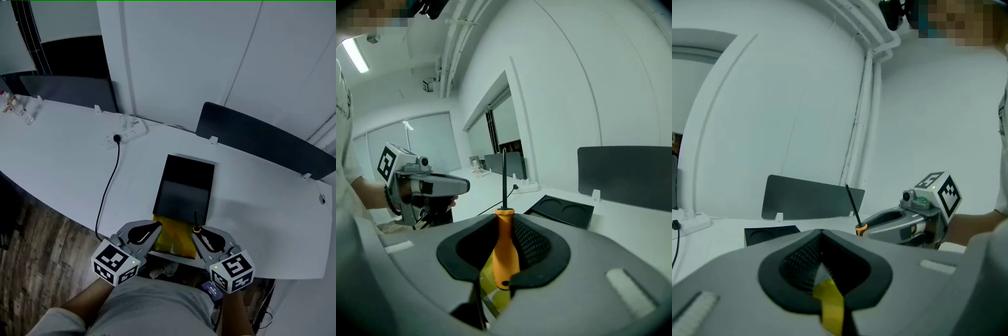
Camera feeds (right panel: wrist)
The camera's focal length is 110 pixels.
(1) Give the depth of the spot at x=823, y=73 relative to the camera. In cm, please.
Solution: 72.7 cm.
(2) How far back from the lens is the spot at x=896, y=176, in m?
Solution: 0.982 m.
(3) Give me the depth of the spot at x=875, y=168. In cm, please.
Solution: 110.4 cm.
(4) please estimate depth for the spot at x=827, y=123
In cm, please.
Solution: 79.4 cm.
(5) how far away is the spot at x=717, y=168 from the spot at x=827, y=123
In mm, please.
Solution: 747 mm.
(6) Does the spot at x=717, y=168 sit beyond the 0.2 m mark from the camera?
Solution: Yes.
